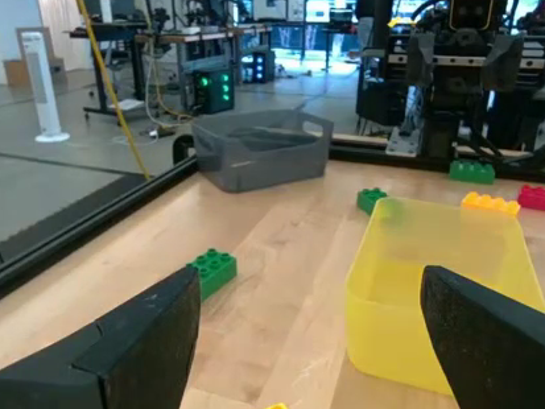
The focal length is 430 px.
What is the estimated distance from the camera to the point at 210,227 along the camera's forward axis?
19.72 inches

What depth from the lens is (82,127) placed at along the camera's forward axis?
4.09m

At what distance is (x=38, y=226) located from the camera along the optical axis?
2.28 metres

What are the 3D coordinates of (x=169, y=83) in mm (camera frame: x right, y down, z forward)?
(-1039, -1215, 4349)

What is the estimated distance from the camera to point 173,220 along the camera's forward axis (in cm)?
51.4

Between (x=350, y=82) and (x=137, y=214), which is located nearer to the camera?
(x=137, y=214)

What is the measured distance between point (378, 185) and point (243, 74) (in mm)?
4066

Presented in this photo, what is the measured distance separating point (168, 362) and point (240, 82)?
4.59 meters

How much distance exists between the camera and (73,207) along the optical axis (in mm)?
2499

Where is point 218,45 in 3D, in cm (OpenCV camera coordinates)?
(-53.6, -156.8, 427.1)

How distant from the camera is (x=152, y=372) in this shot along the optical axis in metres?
0.07

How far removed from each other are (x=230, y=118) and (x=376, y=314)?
1.683 ft

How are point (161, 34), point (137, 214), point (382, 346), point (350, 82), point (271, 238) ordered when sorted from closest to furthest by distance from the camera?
point (382, 346) → point (271, 238) → point (137, 214) → point (161, 34) → point (350, 82)

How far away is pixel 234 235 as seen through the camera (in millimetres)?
484

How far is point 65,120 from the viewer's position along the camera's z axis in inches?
168.93

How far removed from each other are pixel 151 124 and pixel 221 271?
392.9 centimetres

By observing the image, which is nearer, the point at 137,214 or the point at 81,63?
the point at 137,214

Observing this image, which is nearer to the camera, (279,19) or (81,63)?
(279,19)

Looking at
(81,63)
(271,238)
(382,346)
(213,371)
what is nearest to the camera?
(382,346)

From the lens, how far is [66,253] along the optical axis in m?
0.44

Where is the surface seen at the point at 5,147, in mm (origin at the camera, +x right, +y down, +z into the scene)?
(-2199, -473, 3520)

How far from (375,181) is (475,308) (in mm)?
576

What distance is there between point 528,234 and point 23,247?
218.4 cm
